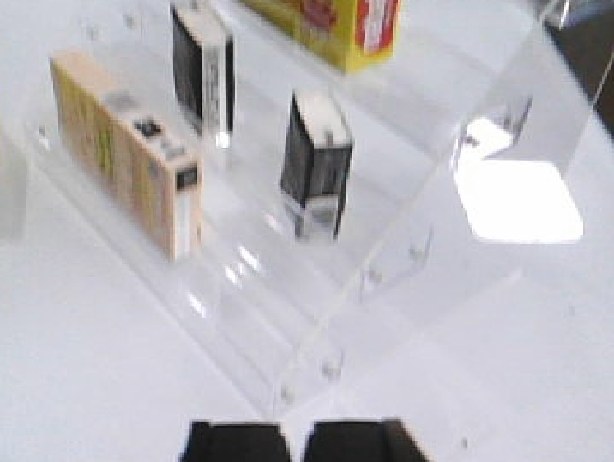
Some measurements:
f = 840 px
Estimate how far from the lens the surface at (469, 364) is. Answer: The camera is 53.0 centimeters from the surface at (469, 364).
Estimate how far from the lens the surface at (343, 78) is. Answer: The camera is 49.3 centimeters from the surface at (343, 78).
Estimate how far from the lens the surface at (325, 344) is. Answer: The camera is 53.1 centimeters from the surface at (325, 344).
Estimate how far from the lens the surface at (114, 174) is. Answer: The camera is 57.6 centimeters from the surface at (114, 174).
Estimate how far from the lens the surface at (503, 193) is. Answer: The camera is 66.2 centimeters from the surface at (503, 193).
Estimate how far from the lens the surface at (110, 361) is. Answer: The camera is 50.3 centimeters from the surface at (110, 361).
